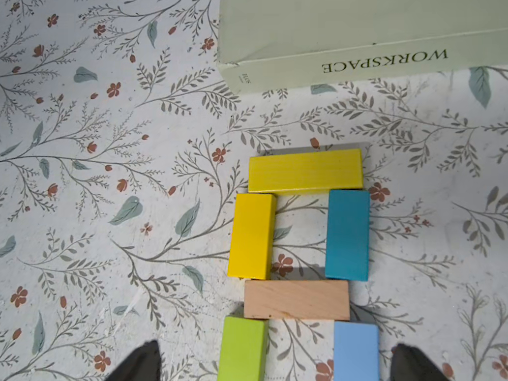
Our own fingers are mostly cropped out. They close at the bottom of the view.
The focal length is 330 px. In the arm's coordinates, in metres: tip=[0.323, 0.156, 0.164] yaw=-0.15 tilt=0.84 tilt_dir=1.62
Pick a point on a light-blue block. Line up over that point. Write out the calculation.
Light-blue block: pixel (356, 380)
Where the gripper would land: (326, 330)
Offset right in the image ~ 0.020 m
Offset up in the image ~ -0.026 m
Image right, in the arm's axes = (cos(yaw), sin(yaw)) = (cos(-0.15), sin(-0.15)) = (0.989, -0.149)
Image up, in the arm's axes = (-sin(yaw), cos(yaw)) = (0.149, 0.989)
Move = offset right * image right + offset up * image up = 0.020 * (0.989, -0.149) + (-0.026) * (0.149, 0.989) = (0.016, -0.029) m
Goal = tip + move = (0.323, 0.156) + (0.016, -0.029) = (0.339, 0.127) m
Distance to move = sqrt(0.016**2 + (-0.029)**2) = 0.033 m
Lined up to begin with (within 0.02 m)? 0.033 >= 0.02, so no
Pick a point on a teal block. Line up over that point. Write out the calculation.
Teal block: pixel (347, 233)
Where the gripper would land: (326, 330)
Offset right in the image ~ 0.019 m
Offset up in the image ~ 0.063 m
Image right, in the arm's axes = (cos(yaw), sin(yaw)) = (cos(-0.15), sin(-0.15)) = (0.989, -0.149)
Image up, in the arm's axes = (-sin(yaw), cos(yaw)) = (0.149, 0.989)
Move = offset right * image right + offset up * image up = 0.019 * (0.989, -0.149) + 0.063 * (0.149, 0.989) = (0.028, 0.059) m
Goal = tip + move = (0.323, 0.156) + (0.028, 0.059) = (0.351, 0.215) m
Distance to move = sqrt(0.028**2 + 0.059**2) = 0.065 m
Lined up to begin with (within 0.02 m)? 0.065 >= 0.02, so no
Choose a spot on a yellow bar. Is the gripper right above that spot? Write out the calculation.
Yellow bar: pixel (305, 170)
Where the gripper would land: (326, 330)
Offset right in the image ~ -0.011 m
Offset up in the image ~ 0.110 m
Image right, in the arm's axes = (cos(yaw), sin(yaw)) = (cos(-0.15), sin(-0.15)) = (0.989, -0.149)
Image up, in the arm's axes = (-sin(yaw), cos(yaw)) = (0.149, 0.989)
Move = offset right * image right + offset up * image up = -0.011 * (0.989, -0.149) + 0.110 * (0.149, 0.989) = (0.006, 0.110) m
Goal = tip + move = (0.323, 0.156) + (0.006, 0.110) = (0.329, 0.266) m
Distance to move = sqrt(0.006**2 + 0.110**2) = 0.110 m
Lined up (within 0.02 m)? 0.110 >= 0.02, so no
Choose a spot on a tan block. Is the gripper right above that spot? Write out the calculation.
Tan block: pixel (296, 300)
Where the gripper would land: (326, 330)
Offset right in the image ~ -0.019 m
Offset up in the image ~ 0.019 m
Image right, in the arm's axes = (cos(yaw), sin(yaw)) = (cos(-0.15), sin(-0.15)) = (0.989, -0.149)
Image up, in the arm's axes = (-sin(yaw), cos(yaw)) = (0.149, 0.989)
Move = offset right * image right + offset up * image up = -0.019 * (0.989, -0.149) + 0.019 * (0.149, 0.989) = (-0.016, 0.022) m
Goal = tip + move = (0.323, 0.156) + (-0.016, 0.022) = (0.307, 0.178) m
Distance to move = sqrt((-0.016)**2 + 0.022**2) = 0.027 m
Lined up (within 0.02 m)? 0.027 >= 0.02, so no
